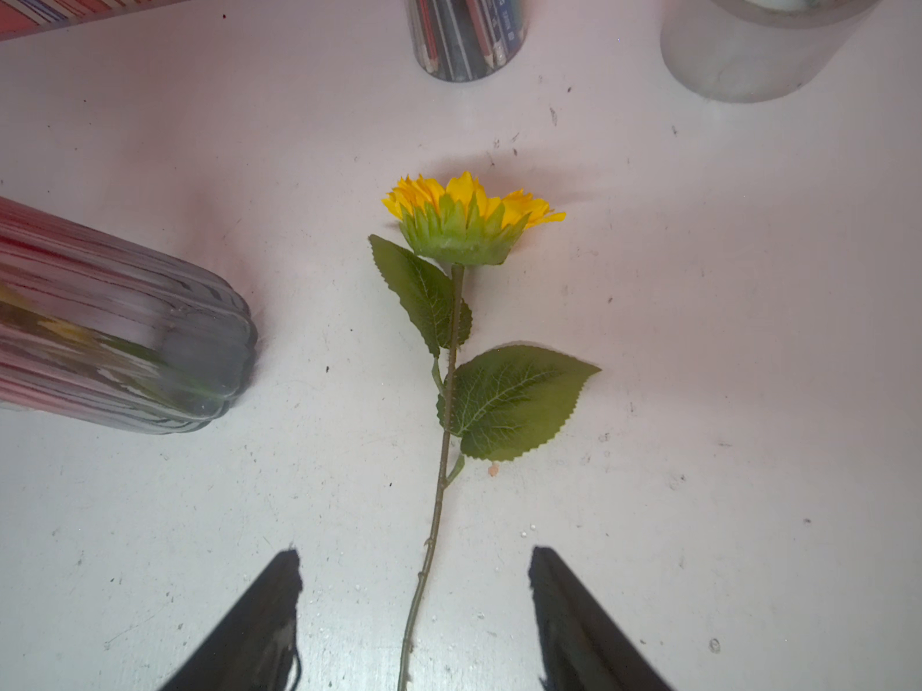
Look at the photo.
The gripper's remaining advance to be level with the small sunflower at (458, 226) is 14.1 centimeters.
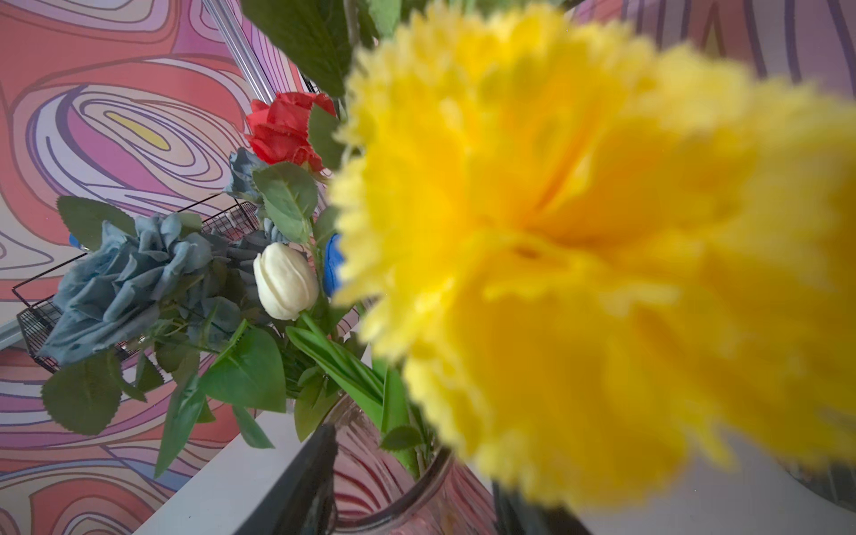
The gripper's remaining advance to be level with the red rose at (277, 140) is 16.5 centimeters.
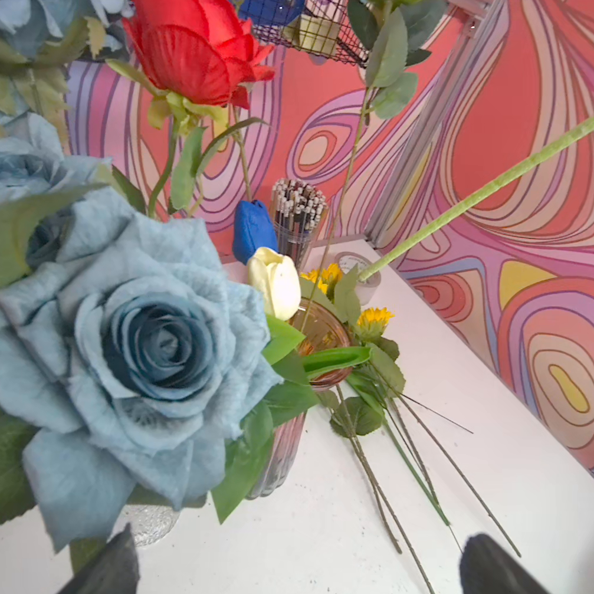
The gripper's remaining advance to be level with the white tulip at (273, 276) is 15.0 centimeters.
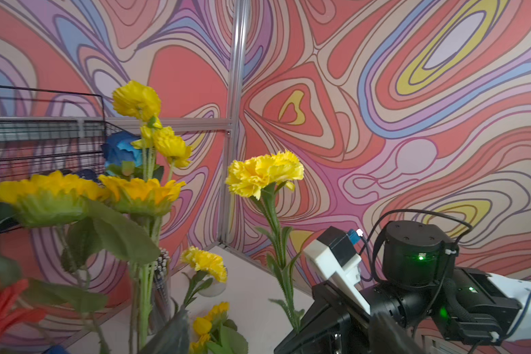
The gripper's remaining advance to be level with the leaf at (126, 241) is 14.0 centimeters.
